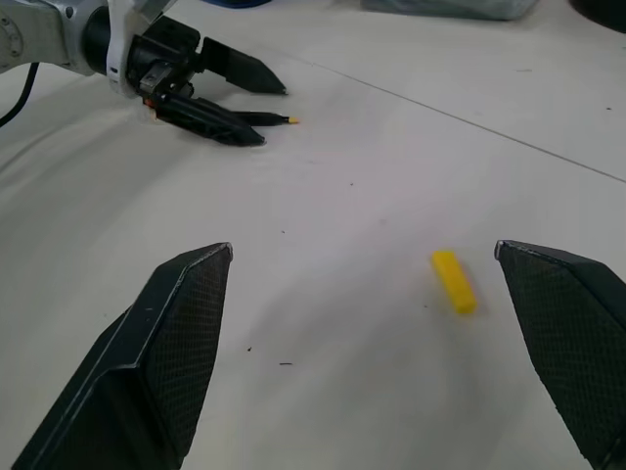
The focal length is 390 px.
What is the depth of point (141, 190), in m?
0.28
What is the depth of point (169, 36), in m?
0.29
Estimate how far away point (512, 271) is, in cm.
9.8
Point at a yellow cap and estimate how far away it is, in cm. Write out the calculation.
Location: (446, 264)
Edges: (439, 250), (471, 312)
Span in the image = √((471 - 439)² + (312 - 250)²) = 70 px
True span ≈ 3.5 cm
Depth = focal length × true span / span in the image = 390 × 3.5 / 70 = 19.5 cm
